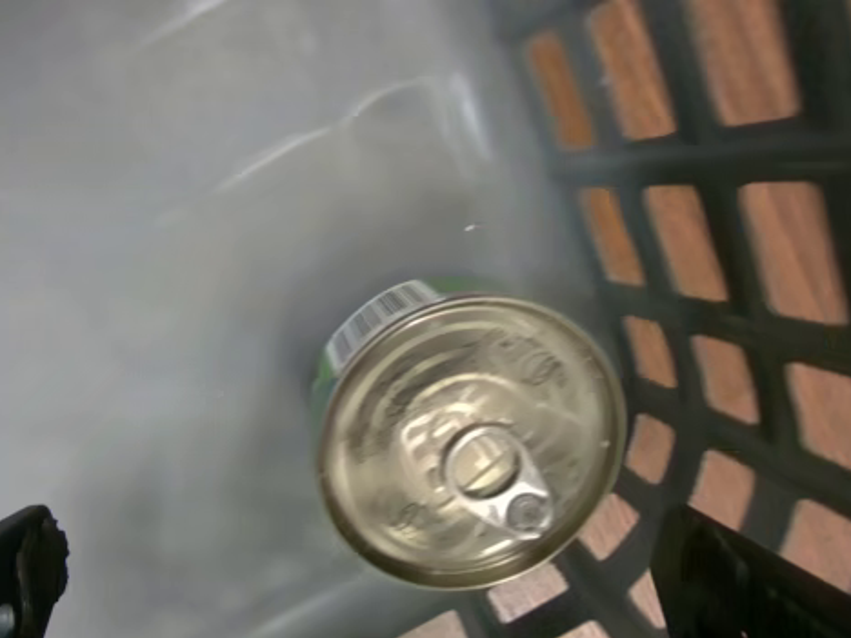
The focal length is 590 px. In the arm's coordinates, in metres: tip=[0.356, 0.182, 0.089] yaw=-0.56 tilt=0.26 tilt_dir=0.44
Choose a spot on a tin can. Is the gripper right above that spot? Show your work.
Tin can: pixel (470, 400)
Spot straight below the gripper: (329, 435)
Error right in the picture ≈ 0.033 m
Error up in the picture ≈ 0.006 m
Picture right, in the arm's axes = (cos(yaw), sin(yaw)) = (cos(-0.56), sin(-0.56)) = (0.847, -0.531)
Picture up, in the arm's axes = (-sin(yaw), cos(yaw)) = (0.531, 0.847)
Move = error right × picture right + error up × picture up = 0.033 × (0.847, -0.531) + 0.006 × (0.531, 0.847) = (0.031, -0.012) m
Target = tip + move = (0.356, 0.182) + (0.031, -0.012) = (0.387, 0.170) m
Length of the move = √(0.031² + (-0.012)²) = 0.033 m
Lined up (within 0.02 m)? 0.033 ≥ 0.02, so no
